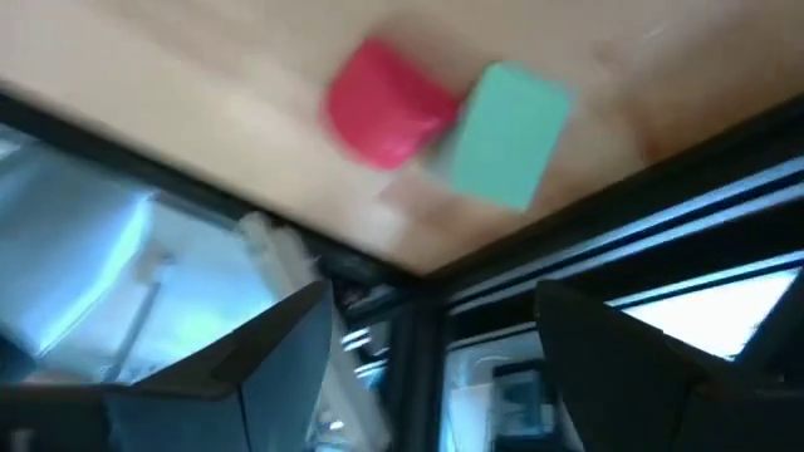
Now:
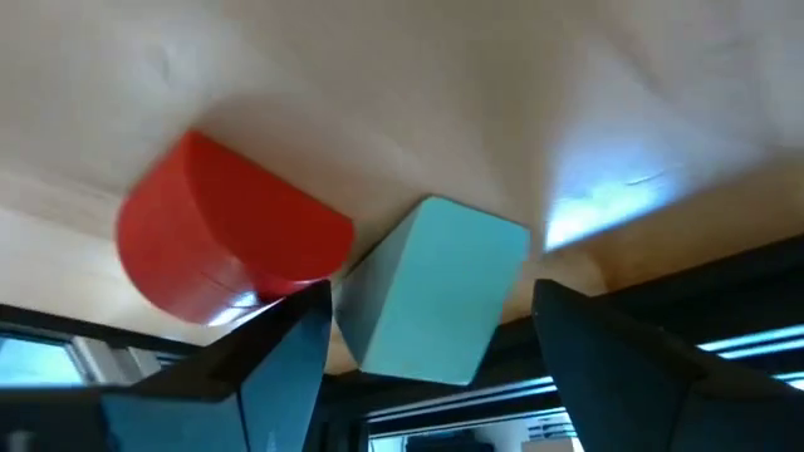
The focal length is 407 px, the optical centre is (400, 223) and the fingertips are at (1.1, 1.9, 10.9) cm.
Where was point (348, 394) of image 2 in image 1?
[432, 290]
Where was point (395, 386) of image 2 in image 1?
[463, 273]
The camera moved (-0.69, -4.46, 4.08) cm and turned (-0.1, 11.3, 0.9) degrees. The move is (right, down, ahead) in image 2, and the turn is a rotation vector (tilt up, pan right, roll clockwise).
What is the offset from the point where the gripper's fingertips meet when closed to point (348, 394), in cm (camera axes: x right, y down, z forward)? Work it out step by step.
Match in image 1: (432, 290)
Lens distortion: small
Corrected for the turn = (432, 290) rotated by (0.1, -11.3, -0.9) degrees = (352, 290)
Disparity in y = 290 - 394 = -104 px
Pixels from centre = 290 - 223 = 67 px
Depth = (focal length · move down - pixels from centre · move ahead) / disparity = (407 · (-4.46) - 67 · 4.08) / (-104) = (-1815.22 - 273.36) / (-104) = -2088.58 / (-104) = 20.1 cm
Right of the camera ≈ -2.6 cm
Down from the camera ≈ 8.6 cm
Offset = (right, down, depth) - fingertips = (-2.6, 8.6, 20.1) - (1.1, 1.9, 10.9) = (-3.7, 6.7, 9.2) cm
Between the fingers? no
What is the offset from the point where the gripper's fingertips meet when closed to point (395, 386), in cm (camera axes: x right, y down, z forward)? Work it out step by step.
Match in image 1: (463, 273)
Lens distortion: small
Corrected for the turn = (463, 273) rotated by (0.1, -11.3, -0.9) degrees = (383, 271)
Disparity in y = 271 - 386 = -115 px
Pixels from centre = 271 - 223 = 48 px
Depth = (focal length · move down - pixels from centre · move ahead) / disparity = (407 · (-4.46) - 48 · 4.08) / (-115) = (-1815.22 - 195.84) / (-115) = -2011.06 / (-115) = 17.5 cm
Right of the camera = (x - centre x) · depth / focal length = (395 - 400) · 17.5 / 407 = -0.2 cm
Down from the camera = (y - centre y) · depth / focal length = (386 - 223) · 17.5 / 407 = 7.0 cm
Offset = (right, down, depth) - fingertips = (-0.2, 7.0, 17.5) - (1.1, 1.9, 10.9) = (-1.3, 5.1, 6.6) cm
Between the fingers? no
